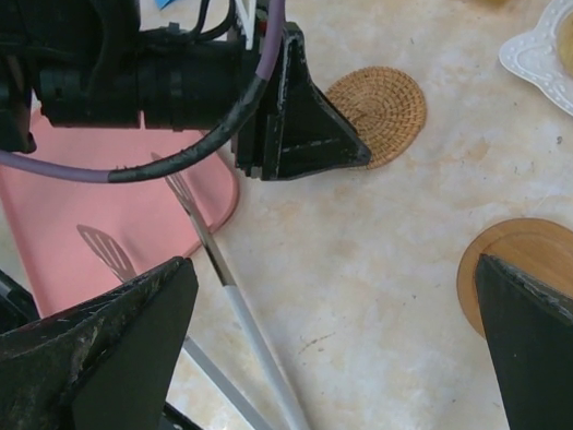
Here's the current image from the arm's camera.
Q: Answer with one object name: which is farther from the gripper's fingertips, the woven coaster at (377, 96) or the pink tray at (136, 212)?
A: The pink tray
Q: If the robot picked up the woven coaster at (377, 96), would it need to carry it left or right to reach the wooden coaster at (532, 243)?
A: Right
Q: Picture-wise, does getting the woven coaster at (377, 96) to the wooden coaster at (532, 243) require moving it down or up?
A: Down
